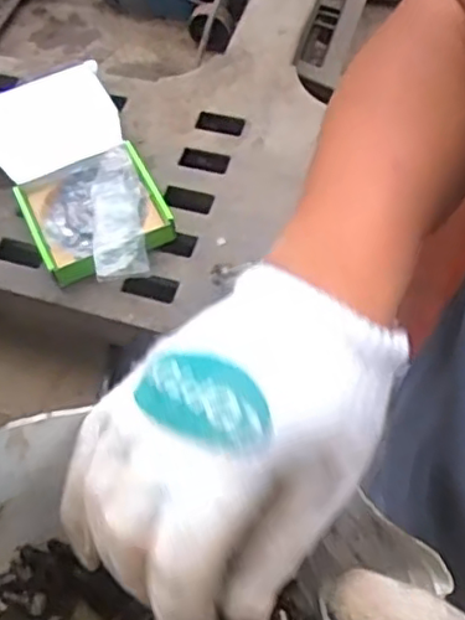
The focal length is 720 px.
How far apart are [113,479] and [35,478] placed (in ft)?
0.190

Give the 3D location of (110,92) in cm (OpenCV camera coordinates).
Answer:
(-28.1, -49.9, 162.0)

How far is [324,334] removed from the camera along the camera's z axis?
0.277 m

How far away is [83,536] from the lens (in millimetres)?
299

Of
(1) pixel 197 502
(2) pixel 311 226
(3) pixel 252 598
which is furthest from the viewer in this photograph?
(2) pixel 311 226

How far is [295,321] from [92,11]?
6.540 feet

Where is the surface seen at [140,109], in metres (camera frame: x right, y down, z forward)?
(-0.208, -0.449, 1.588)

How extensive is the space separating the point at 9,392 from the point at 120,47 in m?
1.011

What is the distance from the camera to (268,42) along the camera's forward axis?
5.392ft

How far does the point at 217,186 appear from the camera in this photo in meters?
1.465

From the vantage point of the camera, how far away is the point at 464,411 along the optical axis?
37.7 centimetres

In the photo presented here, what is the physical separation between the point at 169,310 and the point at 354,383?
3.544 ft

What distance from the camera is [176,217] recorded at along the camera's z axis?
56.52 inches

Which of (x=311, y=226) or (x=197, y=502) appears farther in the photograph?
(x=311, y=226)

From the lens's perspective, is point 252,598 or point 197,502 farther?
point 252,598

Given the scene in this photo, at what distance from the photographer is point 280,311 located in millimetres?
277

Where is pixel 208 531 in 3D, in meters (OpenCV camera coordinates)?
(-0.008, 0.073, 0.241)

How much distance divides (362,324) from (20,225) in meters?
1.265

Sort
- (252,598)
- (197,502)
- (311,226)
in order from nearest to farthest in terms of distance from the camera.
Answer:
1. (197,502)
2. (252,598)
3. (311,226)

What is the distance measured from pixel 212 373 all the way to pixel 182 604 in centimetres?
7.9

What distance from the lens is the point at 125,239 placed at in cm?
134.6

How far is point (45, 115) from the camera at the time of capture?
162.9 centimetres
